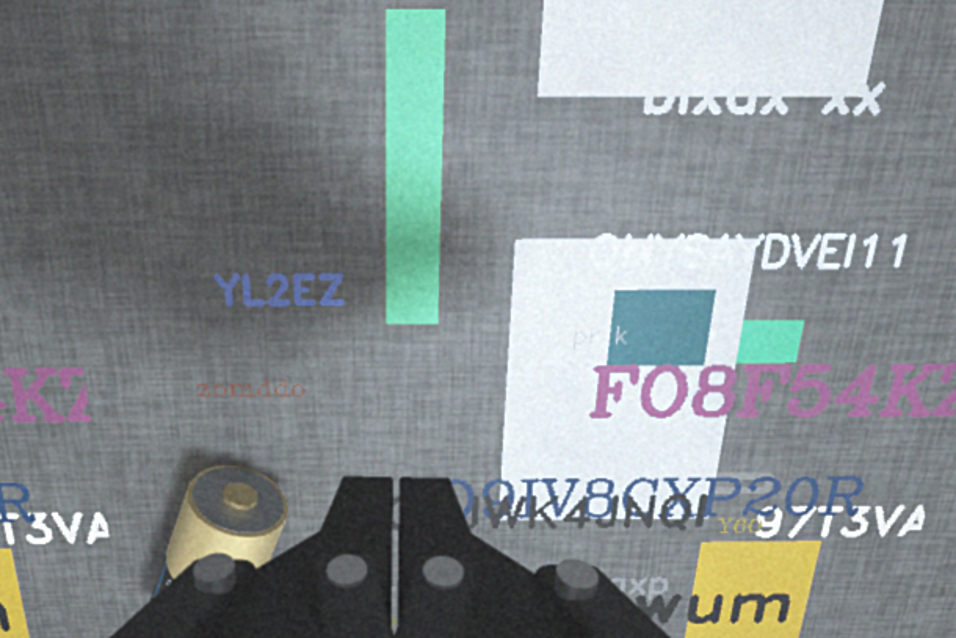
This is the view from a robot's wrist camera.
Question: displacement to the point at (107, 141), fingertip origin, gripper axes
Report lengths in cm.
Answer: 6.8 centimetres to the left, 5.2 centimetres up and 6.8 centimetres forward, relative to the hand.

Question: How close are the fingertips to the battery, distance-wise? Report lengths in cm.
Answer: About 7.3 centimetres straight-line.

Question: If the jaws kept going straight ahead, would they pass within 3 centimetres of the point at (204, 478)? Yes or no?
Answer: no

Question: Does the TCP fall short of the point at (204, 478) after 3 centimetres along its heading? Yes or no?
Answer: yes

Question: What is the depth gap between the gripper fingertips and the point at (226, 521), along the approach direction only? Report lengths in cm.
Answer: Close to 4.8 centimetres.

Question: The point at (226, 521), left of the hand or right of it?
Answer: It's left for the point at (226, 521).

